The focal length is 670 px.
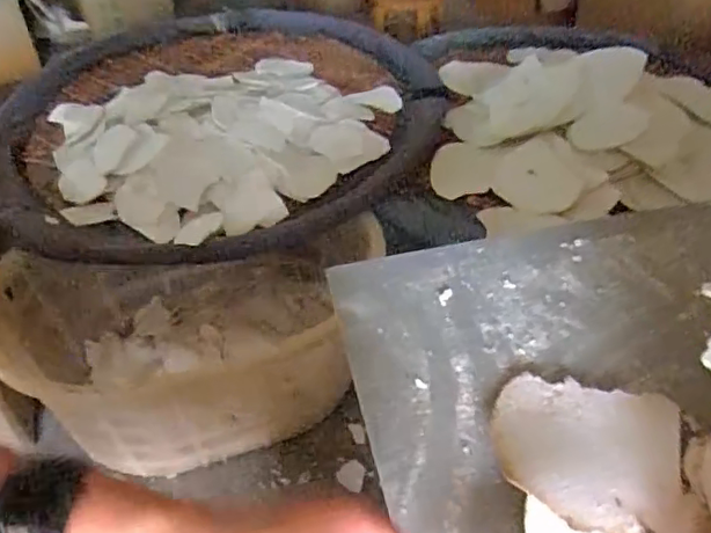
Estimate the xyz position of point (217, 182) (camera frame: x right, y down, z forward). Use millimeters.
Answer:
(-238, -145, 1155)

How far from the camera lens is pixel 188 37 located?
1.801 m

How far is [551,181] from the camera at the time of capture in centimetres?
105.4

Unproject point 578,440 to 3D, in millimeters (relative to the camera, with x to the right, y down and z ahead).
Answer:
(139, 109, 420)

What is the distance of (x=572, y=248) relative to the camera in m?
0.572

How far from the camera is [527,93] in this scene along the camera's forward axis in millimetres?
1159

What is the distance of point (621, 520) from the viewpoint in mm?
372

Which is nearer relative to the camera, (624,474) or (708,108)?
(624,474)

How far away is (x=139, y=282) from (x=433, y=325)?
35.93 inches

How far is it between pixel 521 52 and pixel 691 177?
59.1cm

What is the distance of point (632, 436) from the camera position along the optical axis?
420 mm

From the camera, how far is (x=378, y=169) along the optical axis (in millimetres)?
1217

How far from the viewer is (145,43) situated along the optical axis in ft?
6.108

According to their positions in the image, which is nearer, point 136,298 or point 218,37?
point 136,298

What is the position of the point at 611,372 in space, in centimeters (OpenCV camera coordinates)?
(18.1, 7.5, 47.3)

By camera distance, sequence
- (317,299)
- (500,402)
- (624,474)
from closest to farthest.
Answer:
(624,474), (500,402), (317,299)

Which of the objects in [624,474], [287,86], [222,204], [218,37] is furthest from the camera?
[218,37]

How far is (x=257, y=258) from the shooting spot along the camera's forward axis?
4.075 ft

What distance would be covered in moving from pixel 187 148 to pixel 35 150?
0.415 meters

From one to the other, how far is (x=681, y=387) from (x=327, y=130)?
2.951ft

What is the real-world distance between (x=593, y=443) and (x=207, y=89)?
118.0cm

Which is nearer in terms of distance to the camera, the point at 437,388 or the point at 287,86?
the point at 437,388

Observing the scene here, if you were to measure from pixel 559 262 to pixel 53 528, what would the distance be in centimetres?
42.5
